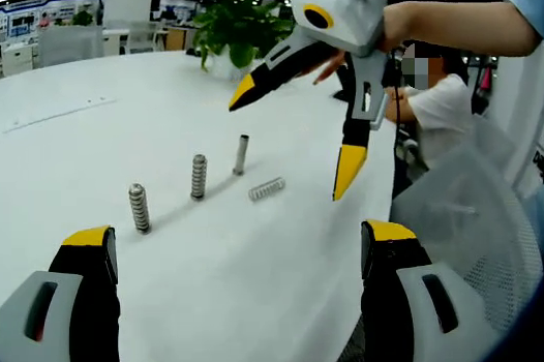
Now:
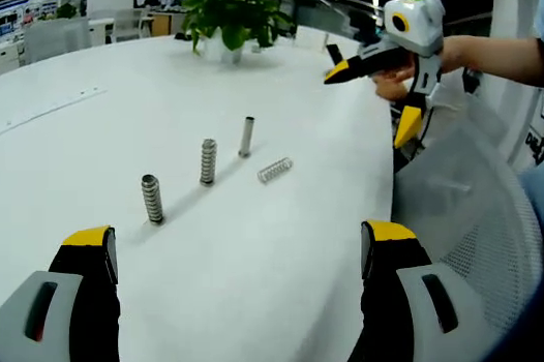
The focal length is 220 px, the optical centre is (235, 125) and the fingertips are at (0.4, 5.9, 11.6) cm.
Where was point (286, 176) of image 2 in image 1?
[278, 196]
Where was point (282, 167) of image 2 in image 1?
[275, 186]
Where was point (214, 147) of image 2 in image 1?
[204, 162]
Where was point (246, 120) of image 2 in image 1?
[241, 138]
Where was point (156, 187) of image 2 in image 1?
[143, 196]
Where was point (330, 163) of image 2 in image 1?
[326, 185]
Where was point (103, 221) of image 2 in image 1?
[102, 223]
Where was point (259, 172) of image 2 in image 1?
[250, 190]
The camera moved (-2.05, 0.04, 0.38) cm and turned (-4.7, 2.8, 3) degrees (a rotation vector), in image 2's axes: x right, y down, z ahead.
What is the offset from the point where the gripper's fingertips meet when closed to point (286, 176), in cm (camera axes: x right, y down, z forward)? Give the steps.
In image 1: (278, 196)
Lens distortion: small
Without the rotation = (278, 196) rotated by (4.7, -2.8, -3) degrees = (269, 174)
Shift in x = 269 - 286 = -17 px
Pixels from centre = 269 - 235 = 34 px
Depth = (focal length * move right - pixels from centre * move ahead) / shift = (220 * (-2.05) - 34 * 0.38) / (-17) = (-451 - 12.92) / (-17) = -463.92 / (-17) = 27.3 cm
Right of the camera: about 6.6 cm
Down from the camera: about 6.6 cm
Offset = (right, down, depth) - fingertips = (6.6, 6.6, 27.3) - (0.4, 5.9, 11.6) = (6.2, 0.7, 15.7) cm
Between the fingers? no
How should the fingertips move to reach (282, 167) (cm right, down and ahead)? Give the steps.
In image 1: (275, 186)
Lens distortion: small
Without the rotation = (275, 186) rotated by (4.7, -2.8, -3) degrees = (266, 165)
Shift in x = 266 - 282 = -16 px
Pixels from centre = 266 - 235 = 31 px
Depth = (focal length * move right - pixels from centre * move ahead) / shift = (220 * (-2.05) - 31 * 0.38) / (-16) = (-451 - 11.78) / (-16) = -462.78 / (-16) = 28.9 cm
Right of the camera: about 6.4 cm
Down from the camera: about 5.6 cm
Offset = (right, down, depth) - fingertips = (6.4, 5.6, 28.9) - (0.4, 5.9, 11.6) = (6.0, -0.3, 17.3) cm
Between the fingers? no
